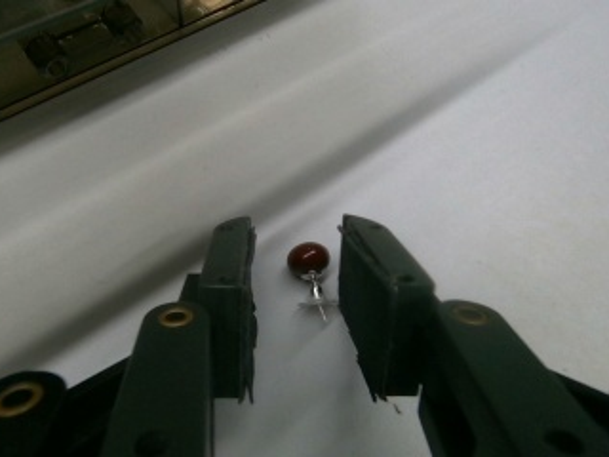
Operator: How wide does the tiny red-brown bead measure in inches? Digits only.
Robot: 0.4
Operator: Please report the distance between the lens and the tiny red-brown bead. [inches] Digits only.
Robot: 4.4
